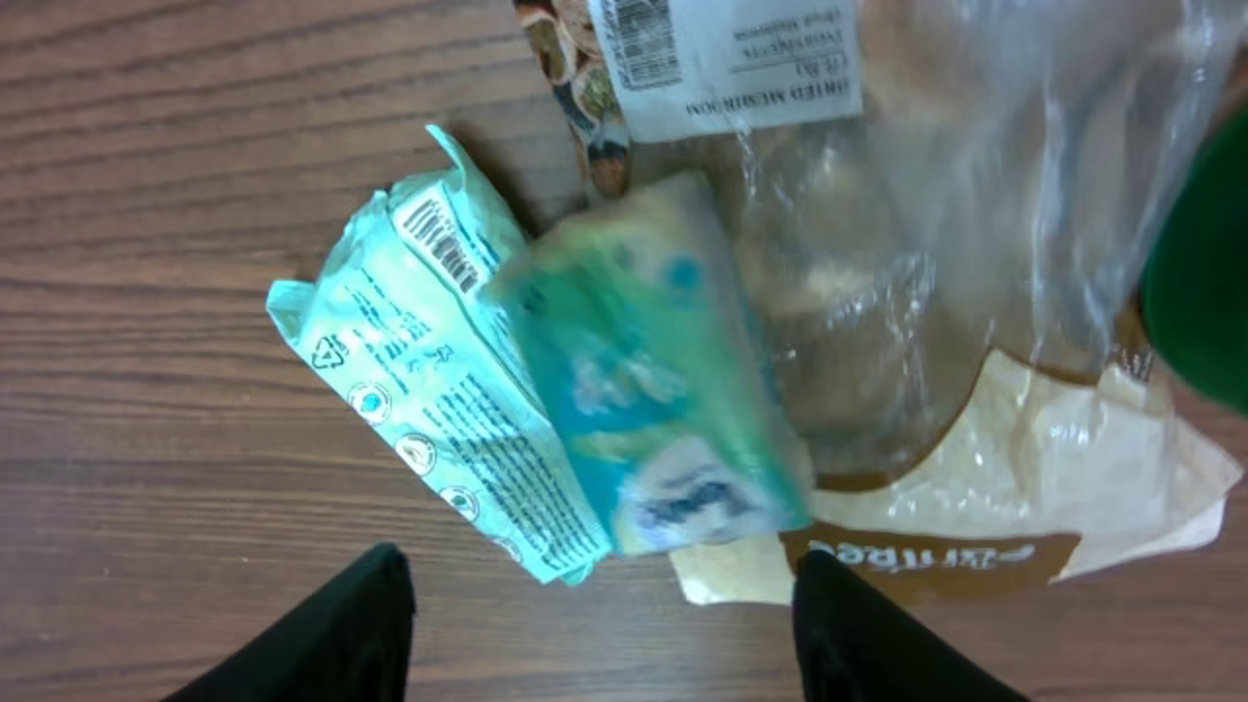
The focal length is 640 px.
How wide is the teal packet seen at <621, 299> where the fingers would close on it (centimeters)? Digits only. 4.6
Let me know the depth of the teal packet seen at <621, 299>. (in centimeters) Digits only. 12.0
